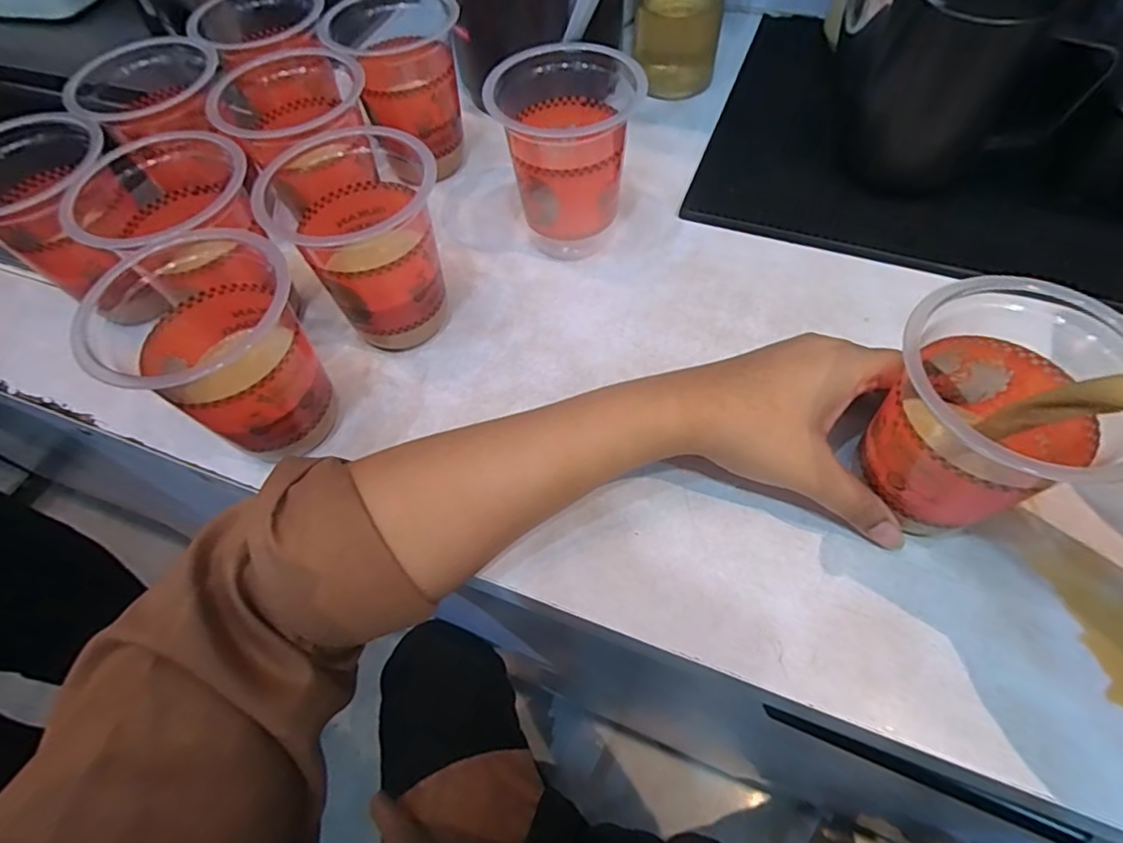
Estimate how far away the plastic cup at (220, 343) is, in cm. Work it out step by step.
Endpoints: (70, 343), (312, 345)
Real size ≈ 12.7 cm
Apparent size = √((312 − 70)² + (345 − 343)²) = 242 px
Focal length ≈ 570 px
Distance from the camera = focal length × real size / apparent size = 570 × 12.7 / 242 = 29.9 cm
